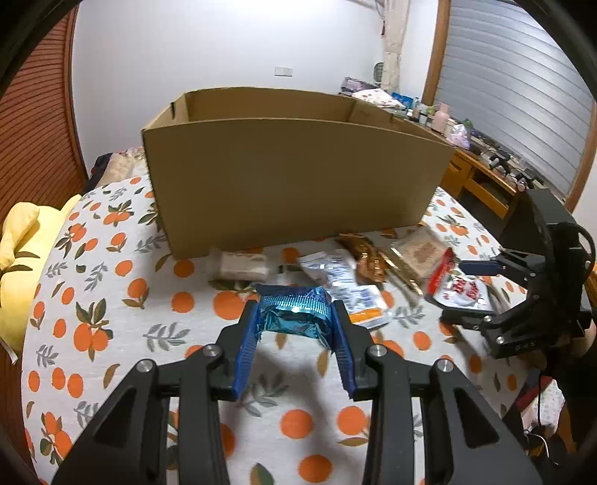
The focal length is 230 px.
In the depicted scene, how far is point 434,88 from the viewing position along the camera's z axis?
4.358 ft

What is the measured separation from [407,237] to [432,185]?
0.075 meters

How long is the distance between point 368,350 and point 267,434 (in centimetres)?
9.1

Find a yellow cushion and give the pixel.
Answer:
(20, 261)

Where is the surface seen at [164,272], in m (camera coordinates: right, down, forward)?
(-0.118, 0.022, 0.178)

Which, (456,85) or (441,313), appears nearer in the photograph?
(441,313)

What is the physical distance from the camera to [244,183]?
0.160m

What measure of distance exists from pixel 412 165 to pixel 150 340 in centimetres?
27.8

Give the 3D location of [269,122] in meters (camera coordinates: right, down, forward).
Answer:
(-0.018, -0.080, 0.131)

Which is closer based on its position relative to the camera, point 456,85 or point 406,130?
point 406,130

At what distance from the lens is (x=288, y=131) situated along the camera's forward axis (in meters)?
0.140

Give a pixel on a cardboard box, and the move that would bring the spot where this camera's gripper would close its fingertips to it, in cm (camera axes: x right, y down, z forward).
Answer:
(291, 179), offset (-0.4, -8.7, 4.0)

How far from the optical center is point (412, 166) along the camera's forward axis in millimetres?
200

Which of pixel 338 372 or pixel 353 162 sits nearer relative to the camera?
pixel 338 372

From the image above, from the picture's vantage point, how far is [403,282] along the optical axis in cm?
20.8

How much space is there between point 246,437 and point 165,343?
86mm

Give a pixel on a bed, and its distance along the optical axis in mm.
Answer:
(111, 298), 148 mm

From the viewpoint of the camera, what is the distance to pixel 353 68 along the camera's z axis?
1.726 meters

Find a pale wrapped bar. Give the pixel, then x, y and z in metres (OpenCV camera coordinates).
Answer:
[240,266], at (-0.045, 0.015, 0.180)

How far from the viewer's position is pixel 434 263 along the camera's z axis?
0.676 feet

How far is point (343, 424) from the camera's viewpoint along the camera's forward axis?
0.113 meters
